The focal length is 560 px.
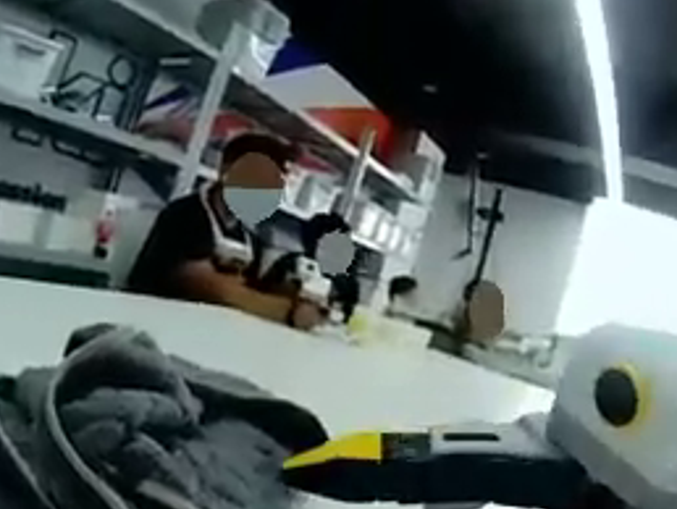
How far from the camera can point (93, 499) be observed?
0.184m

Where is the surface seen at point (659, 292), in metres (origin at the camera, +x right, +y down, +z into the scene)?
(3.474, 0.277, 5.318)

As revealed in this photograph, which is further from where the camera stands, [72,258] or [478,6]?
[478,6]

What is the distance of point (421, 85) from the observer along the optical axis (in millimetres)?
4905

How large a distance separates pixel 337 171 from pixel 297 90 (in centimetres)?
77.1

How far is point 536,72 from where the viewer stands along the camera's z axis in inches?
159.31

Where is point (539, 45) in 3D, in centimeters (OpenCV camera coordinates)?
(140.7, -154.2, 362.3)

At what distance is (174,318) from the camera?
1001 mm

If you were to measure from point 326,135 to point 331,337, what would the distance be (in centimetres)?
245.8

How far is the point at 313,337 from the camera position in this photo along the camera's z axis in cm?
134.2

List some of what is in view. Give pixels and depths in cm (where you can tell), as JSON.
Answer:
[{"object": "crumpled grey towel", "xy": [129, 463], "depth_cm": 19.4}, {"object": "seated person", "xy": [234, 213]}]

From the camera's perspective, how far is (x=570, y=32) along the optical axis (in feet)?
10.917

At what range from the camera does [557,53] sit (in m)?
3.651

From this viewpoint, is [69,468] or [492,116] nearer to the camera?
[69,468]

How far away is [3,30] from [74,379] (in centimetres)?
205.6

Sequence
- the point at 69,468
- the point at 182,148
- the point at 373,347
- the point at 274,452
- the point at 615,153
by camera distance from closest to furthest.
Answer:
the point at 69,468, the point at 274,452, the point at 373,347, the point at 182,148, the point at 615,153

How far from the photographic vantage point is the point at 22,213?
202.4 cm

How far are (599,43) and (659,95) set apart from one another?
1398 millimetres
